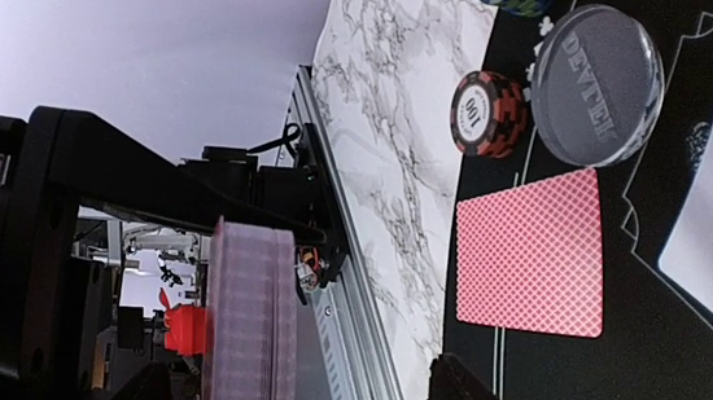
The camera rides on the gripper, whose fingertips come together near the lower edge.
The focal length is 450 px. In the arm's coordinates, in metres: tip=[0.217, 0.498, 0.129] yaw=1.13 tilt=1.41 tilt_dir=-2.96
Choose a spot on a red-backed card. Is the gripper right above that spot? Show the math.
Red-backed card: at (530, 276)
Going straight down, the gripper lands at: (611, 341)
Offset right in the image ~ -0.037 m
Offset up in the image ~ 0.033 m
Image right, in the arm's axes = (cos(yaw), sin(yaw)) = (cos(1.13), sin(1.13)) = (0.427, 0.904)
Image up, in the arm's axes = (-sin(yaw), cos(yaw)) = (-0.904, 0.427)
Move = offset right * image right + offset up * image up = -0.037 * (0.427, 0.904) + 0.033 * (-0.904, 0.427) = (-0.046, -0.019) m
New position = tip + move = (0.217, 0.498) + (-0.046, -0.019) = (0.171, 0.479) m
Length of the move = sqrt((-0.046)**2 + (-0.019)**2) = 0.050 m
Lined up (within 0.02 m)? 0.050 >= 0.02, so no
